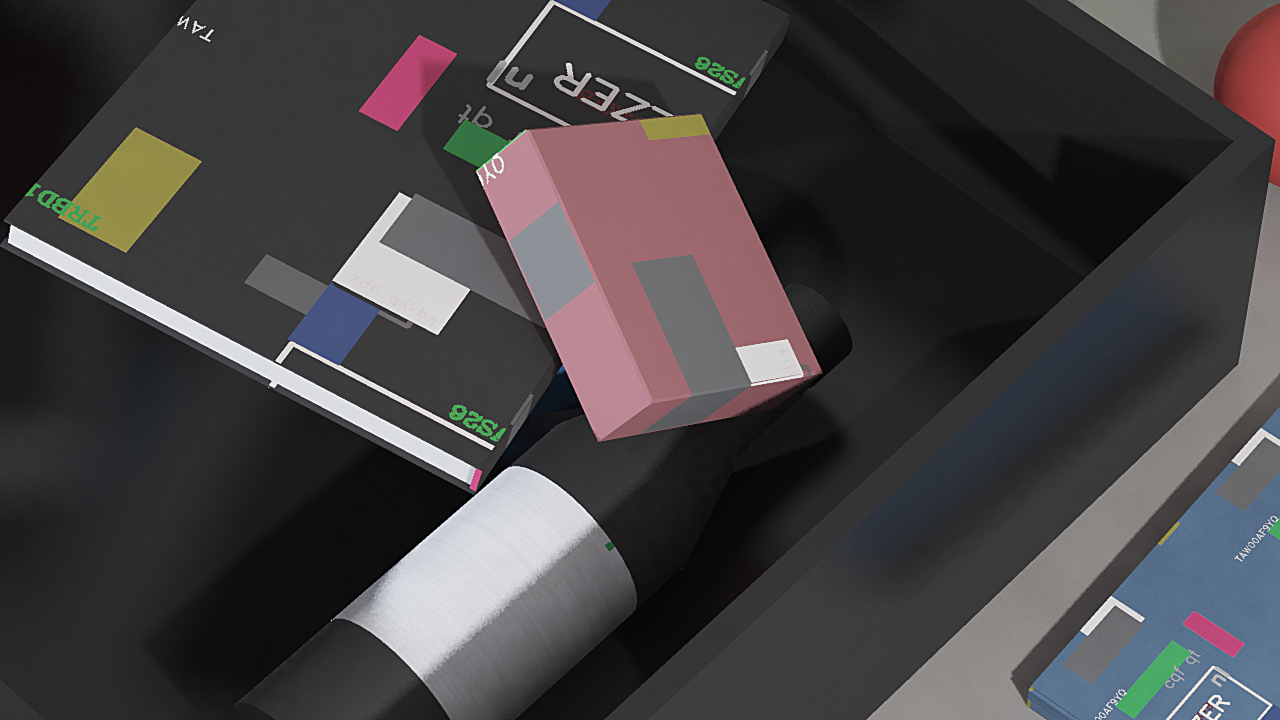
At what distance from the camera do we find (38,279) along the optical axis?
1.270 metres

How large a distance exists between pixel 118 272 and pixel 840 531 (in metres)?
0.229

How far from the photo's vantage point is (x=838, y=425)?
1.223 metres

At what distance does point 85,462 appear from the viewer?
1226 mm

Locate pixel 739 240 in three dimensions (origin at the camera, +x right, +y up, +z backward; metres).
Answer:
(0.031, 0.037, -1.153)

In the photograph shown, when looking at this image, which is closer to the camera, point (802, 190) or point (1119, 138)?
point (1119, 138)

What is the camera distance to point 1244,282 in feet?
3.911

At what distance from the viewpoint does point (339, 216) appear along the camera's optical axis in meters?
1.139

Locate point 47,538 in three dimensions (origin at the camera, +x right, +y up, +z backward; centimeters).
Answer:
(-19.3, -5.8, -120.9)

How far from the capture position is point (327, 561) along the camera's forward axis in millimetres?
1200

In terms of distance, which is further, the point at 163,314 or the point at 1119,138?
the point at 1119,138

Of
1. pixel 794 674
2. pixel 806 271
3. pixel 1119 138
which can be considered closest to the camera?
pixel 794 674

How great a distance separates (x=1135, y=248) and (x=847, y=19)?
18.4cm

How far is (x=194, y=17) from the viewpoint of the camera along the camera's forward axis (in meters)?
1.180

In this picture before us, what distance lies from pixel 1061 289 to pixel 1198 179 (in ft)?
0.424

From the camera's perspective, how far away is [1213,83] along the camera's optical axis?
130.4 cm

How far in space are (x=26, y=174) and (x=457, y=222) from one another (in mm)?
217
